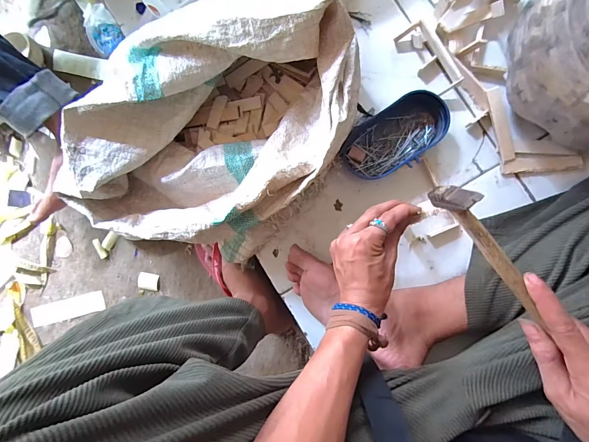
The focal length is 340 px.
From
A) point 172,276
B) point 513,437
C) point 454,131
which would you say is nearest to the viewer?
point 513,437

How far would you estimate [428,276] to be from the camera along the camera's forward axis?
518 mm

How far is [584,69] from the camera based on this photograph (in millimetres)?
348

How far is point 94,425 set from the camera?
0.226 meters

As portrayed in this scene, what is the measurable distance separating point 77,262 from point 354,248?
0.665 m

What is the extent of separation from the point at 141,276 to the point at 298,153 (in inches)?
18.51

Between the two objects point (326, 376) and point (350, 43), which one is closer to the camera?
point (326, 376)

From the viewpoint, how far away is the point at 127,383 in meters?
0.277

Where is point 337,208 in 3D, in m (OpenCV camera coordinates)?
(0.067, -0.021, 0.532)

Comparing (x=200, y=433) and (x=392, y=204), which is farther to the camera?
(x=392, y=204)

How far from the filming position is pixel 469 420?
0.344m

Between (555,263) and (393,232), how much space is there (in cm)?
20.6

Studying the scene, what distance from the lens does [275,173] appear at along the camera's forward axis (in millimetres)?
416

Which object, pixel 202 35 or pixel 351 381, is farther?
pixel 202 35

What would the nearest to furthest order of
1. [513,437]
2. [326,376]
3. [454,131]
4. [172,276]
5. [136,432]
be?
[136,432] → [326,376] → [513,437] → [454,131] → [172,276]

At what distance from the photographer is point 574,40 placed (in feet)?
1.134

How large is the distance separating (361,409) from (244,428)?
0.407 feet

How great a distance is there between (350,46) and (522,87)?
0.225 metres

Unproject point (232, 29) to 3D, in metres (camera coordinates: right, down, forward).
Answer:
(-0.071, -0.220, 0.372)

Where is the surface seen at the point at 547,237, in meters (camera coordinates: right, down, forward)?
(0.319, 0.020, 0.432)

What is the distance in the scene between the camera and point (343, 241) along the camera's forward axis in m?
0.382

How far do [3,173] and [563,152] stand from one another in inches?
43.11

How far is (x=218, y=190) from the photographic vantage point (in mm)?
493
